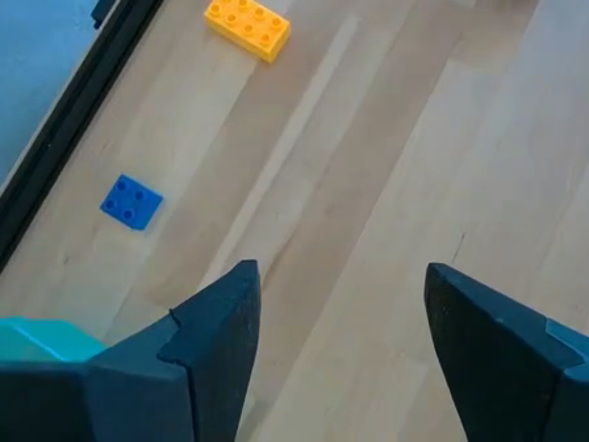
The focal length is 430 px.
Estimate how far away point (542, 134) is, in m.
0.350
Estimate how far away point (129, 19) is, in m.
0.356
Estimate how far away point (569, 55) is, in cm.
35.9
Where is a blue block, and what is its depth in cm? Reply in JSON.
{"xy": [132, 203], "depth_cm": 32.8}
